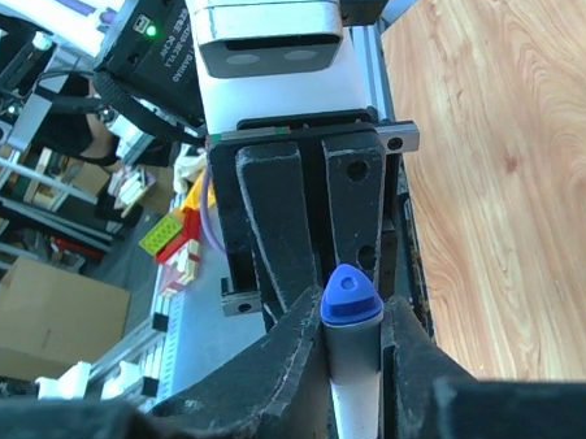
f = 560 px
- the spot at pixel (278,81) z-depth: 20 centimetres
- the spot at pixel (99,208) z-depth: 449 centimetres
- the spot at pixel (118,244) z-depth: 453 centimetres
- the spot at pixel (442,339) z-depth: 45 centimetres
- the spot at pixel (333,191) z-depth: 20 centimetres
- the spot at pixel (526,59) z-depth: 50 centimetres
